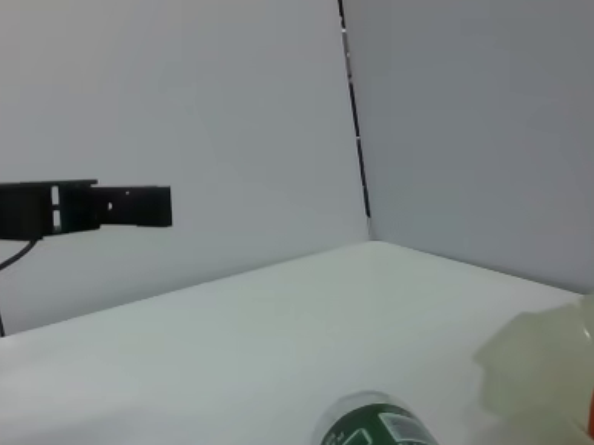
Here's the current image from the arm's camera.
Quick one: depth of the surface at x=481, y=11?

31.1 in

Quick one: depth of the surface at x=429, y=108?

34.9 in

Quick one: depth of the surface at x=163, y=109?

36.3 in

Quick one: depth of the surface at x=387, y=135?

37.8 in

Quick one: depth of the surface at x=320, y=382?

25.4 in

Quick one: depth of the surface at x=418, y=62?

34.8 in

